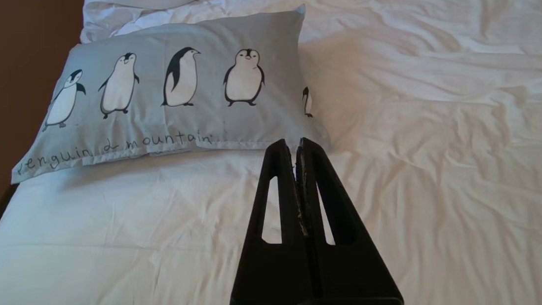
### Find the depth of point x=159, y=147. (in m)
0.585 metres

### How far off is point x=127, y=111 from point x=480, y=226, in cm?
59.8 centimetres

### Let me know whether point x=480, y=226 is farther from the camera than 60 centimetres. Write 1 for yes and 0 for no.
0

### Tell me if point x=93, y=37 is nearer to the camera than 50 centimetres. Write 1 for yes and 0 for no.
0

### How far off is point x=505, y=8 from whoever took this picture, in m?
0.780 metres

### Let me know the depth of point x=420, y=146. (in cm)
55.5 centimetres

